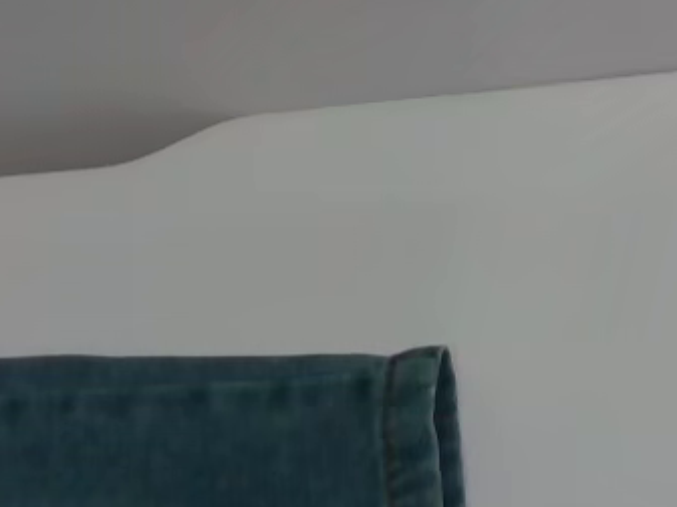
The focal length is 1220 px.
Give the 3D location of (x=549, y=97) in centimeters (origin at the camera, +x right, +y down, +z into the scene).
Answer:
(8.4, -6.3, 48.7)

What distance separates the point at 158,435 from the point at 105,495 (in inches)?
1.00

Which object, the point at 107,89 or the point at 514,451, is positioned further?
the point at 107,89

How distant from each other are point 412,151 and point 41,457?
0.181 metres

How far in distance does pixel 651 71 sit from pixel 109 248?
0.223 metres

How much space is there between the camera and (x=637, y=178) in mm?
446

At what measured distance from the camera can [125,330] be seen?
0.445m

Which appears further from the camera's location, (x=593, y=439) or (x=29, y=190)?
(x=29, y=190)

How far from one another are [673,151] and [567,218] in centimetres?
5.1

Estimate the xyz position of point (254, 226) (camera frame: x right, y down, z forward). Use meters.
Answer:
(-0.032, -0.010, 0.471)

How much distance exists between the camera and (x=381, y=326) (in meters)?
0.421

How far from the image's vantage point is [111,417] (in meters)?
0.415

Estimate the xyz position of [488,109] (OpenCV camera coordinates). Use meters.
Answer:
(0.060, -0.058, 0.491)

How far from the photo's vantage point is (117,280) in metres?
0.465

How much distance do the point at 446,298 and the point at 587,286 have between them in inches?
1.94

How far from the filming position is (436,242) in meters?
0.444

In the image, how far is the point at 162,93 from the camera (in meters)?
0.518

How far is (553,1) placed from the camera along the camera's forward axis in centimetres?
45.9

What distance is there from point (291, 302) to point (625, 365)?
122mm

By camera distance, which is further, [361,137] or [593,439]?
[361,137]

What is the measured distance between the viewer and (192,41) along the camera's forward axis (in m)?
0.496
